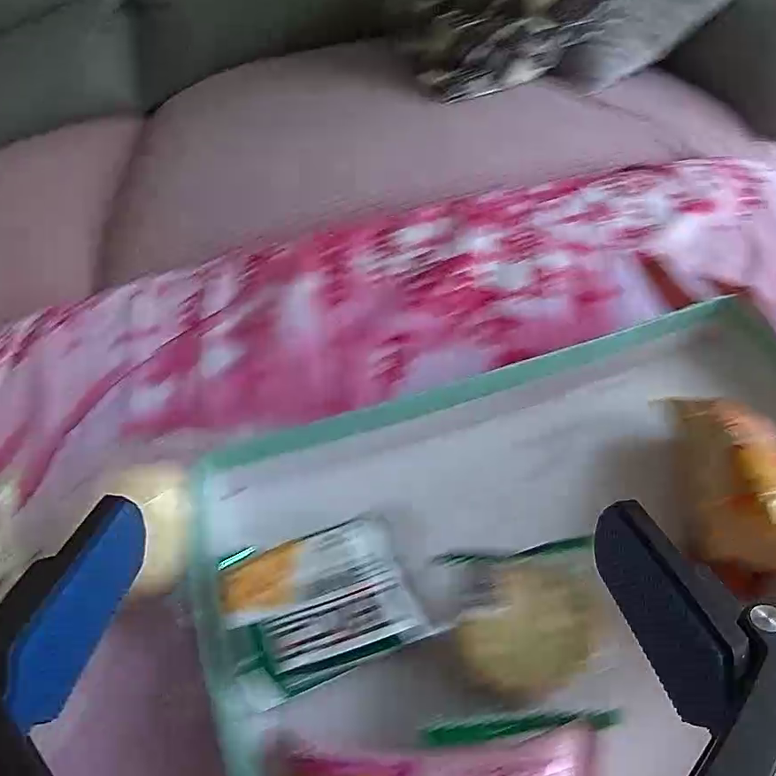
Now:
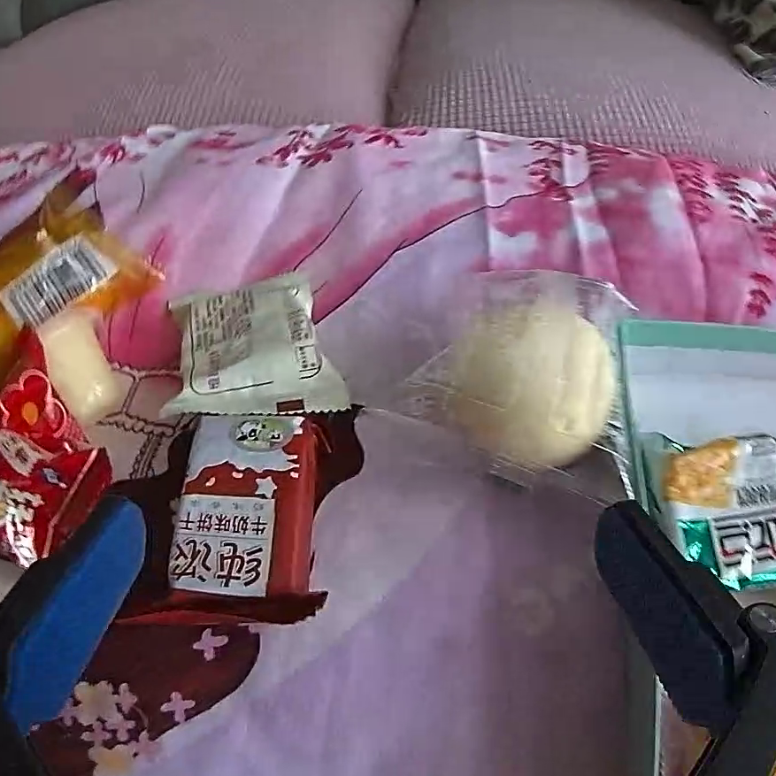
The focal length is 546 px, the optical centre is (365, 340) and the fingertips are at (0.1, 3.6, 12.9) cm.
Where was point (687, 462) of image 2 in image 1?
[239, 577]
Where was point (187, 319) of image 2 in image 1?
out of view
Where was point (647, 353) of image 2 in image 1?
[240, 474]
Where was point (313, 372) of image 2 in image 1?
[7, 555]
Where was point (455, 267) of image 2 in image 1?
[111, 432]
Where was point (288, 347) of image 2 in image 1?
out of view
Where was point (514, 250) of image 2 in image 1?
[158, 399]
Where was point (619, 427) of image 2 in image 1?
[186, 558]
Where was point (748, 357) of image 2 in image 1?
[347, 443]
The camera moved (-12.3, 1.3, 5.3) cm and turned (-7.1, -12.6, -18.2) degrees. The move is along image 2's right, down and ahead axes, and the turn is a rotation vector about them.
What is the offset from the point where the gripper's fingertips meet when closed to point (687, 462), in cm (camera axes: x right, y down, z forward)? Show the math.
In image 1: (239, 577)
Lens distortion: too large to triangulate
Estimated depth ≈ 14.3 cm
Right of the camera ≈ 9.9 cm
Down from the camera ≈ 3.7 cm
From the fingertips = (right, down, depth) - fingertips = (9.9, 3.7, 14.3) - (0.1, 3.6, 12.9) = (9.8, 0.1, 1.4) cm
Between the fingers? no
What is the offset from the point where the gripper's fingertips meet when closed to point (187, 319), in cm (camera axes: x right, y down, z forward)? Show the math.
In image 1: out of view, so can't triangulate
Estimated depth ≈ 21.6 cm
Right of the camera ≈ -7.3 cm
Down from the camera ≈ -0.9 cm
From the fingertips = (right, down, depth) - fingertips = (-7.3, -0.9, 21.6) - (0.1, 3.6, 12.9) = (-7.4, -4.5, 8.7) cm
Between the fingers? no
